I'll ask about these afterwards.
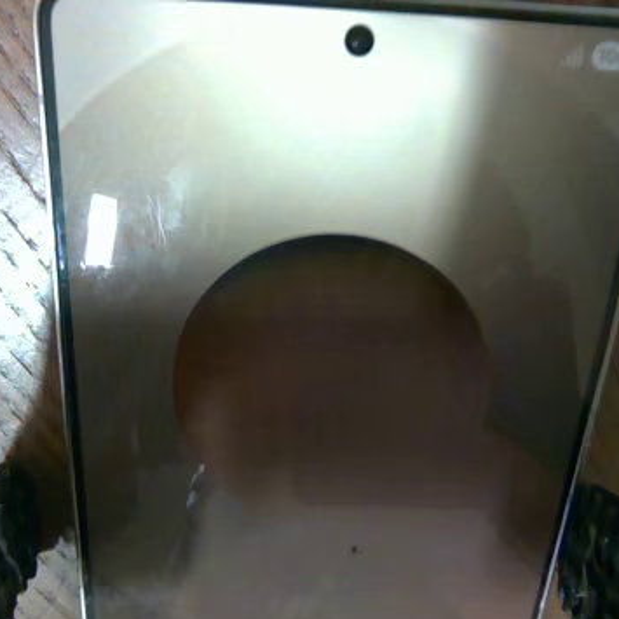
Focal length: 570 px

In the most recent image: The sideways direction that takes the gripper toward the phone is right.
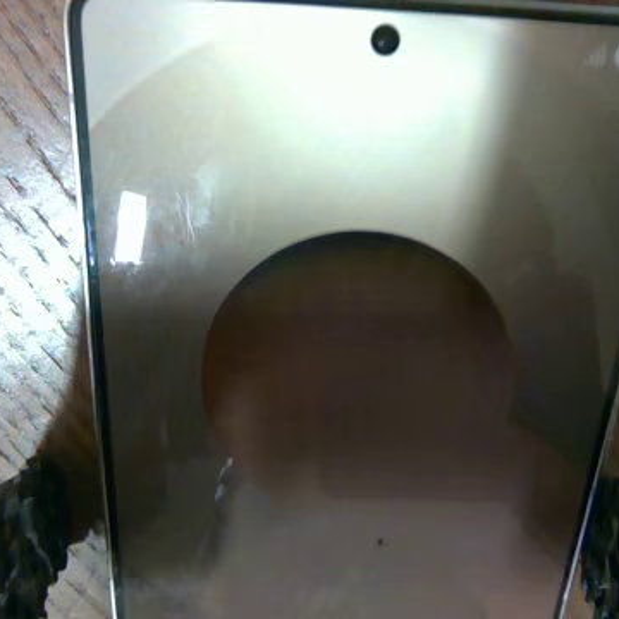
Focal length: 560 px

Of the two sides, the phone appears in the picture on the right.
